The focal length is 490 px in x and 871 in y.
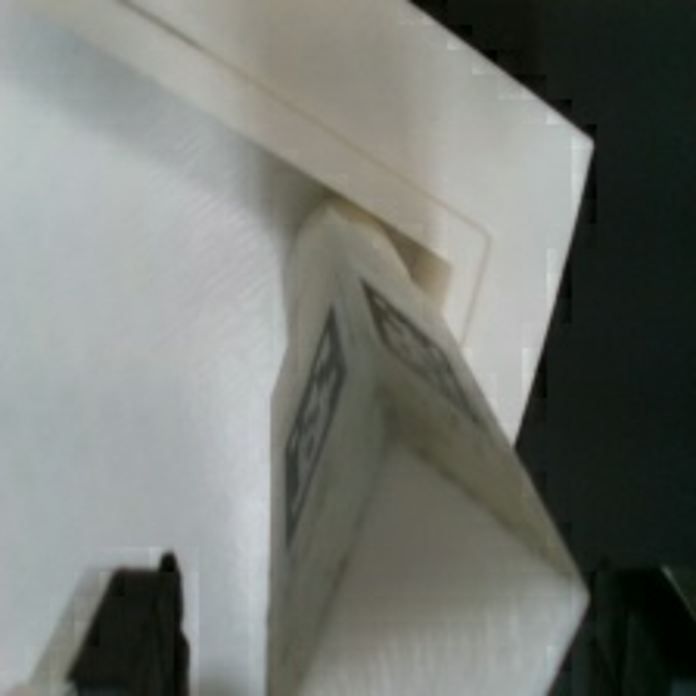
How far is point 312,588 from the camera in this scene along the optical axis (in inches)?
2.40

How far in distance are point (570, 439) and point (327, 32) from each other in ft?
0.38

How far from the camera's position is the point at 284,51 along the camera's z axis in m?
0.10

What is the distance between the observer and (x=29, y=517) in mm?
139

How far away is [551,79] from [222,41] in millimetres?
93

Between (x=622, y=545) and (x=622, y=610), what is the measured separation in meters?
0.12

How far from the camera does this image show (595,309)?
15.7 cm

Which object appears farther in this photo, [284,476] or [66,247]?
[66,247]

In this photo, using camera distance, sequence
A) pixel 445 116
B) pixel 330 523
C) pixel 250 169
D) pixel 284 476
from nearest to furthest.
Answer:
pixel 330 523
pixel 284 476
pixel 445 116
pixel 250 169

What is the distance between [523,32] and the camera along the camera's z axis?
0.14m

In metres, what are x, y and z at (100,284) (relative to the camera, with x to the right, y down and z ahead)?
(-0.066, -0.009, 0.130)

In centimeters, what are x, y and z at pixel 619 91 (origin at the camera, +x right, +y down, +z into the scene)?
(7.8, -4.1, 14.4)

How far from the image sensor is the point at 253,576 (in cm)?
15.4

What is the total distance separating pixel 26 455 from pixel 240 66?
90 millimetres

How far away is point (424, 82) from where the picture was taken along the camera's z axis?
0.352ft

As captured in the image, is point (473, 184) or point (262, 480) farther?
point (262, 480)

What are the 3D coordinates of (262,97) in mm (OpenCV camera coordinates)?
(-19, -29, 103)

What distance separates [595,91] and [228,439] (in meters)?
0.12

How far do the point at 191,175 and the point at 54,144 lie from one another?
32 mm

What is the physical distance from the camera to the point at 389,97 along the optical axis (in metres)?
0.11

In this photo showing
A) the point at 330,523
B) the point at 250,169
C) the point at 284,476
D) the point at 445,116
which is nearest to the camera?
the point at 330,523

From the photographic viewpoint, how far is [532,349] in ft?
0.41

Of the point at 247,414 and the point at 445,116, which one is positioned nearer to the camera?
the point at 445,116
